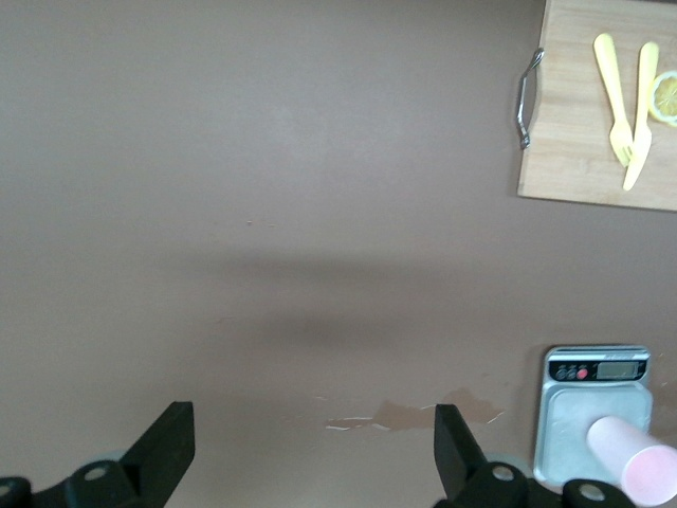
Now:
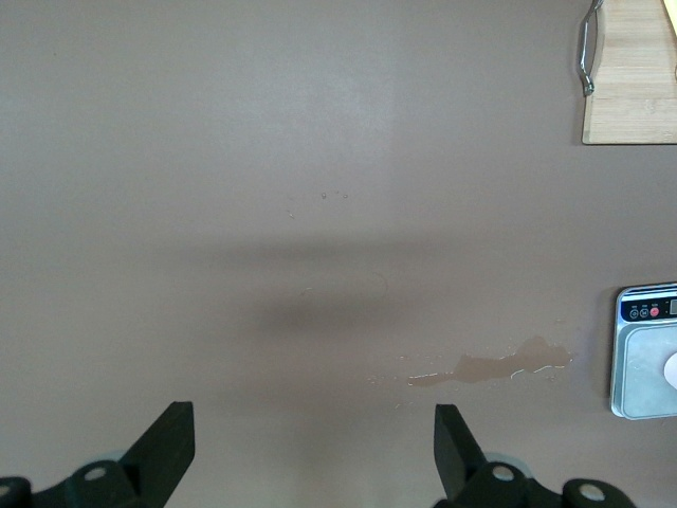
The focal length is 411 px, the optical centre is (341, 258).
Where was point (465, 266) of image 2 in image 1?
[391, 308]
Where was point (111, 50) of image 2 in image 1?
[37, 52]
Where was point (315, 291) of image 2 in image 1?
[233, 320]
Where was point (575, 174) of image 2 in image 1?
[509, 225]
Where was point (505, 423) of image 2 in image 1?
[424, 477]
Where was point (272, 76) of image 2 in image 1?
[204, 97]
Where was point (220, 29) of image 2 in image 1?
[154, 44]
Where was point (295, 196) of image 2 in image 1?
[219, 220]
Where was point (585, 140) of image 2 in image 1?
[520, 192]
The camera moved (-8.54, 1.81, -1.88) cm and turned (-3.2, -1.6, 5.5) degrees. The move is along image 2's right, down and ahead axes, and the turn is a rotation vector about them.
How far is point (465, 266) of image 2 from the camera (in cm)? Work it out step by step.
Match in image 1: (391, 308)
Lens distortion: small
Without the rotation = (391, 308) rotated by (3.2, 1.6, -5.5) degrees = (406, 279)
Disparity in x = 406 - 465 = -59 px
Pixels from centre = 406 - 341 = 65 px
Depth = (focal length * move right - pixels from centre * move ahead) / disparity = (411 * (-8.54) - 65 * (-1.88)) / (-59) = (-3509.94 - (-122.2)) / (-59) = -3387.74 / (-59) = 57.4 cm
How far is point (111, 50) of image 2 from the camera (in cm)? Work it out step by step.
Match in image 1: (37, 52)
Lens distortion: small
Without the rotation = (37, 52) rotated by (3.2, 1.6, -5.5) degrees = (27, 57)
Disparity in x = 27 - 111 = -84 px
Pixels from centre = 27 - 341 = -314 px
Depth = (focal length * move right - pixels from centre * move ahead) / disparity = (411 * (-8.54) - (-314) * (-1.88)) / (-84) = (-3509.94 - 590.32) / (-84) = -4100.26 / (-84) = 48.8 cm
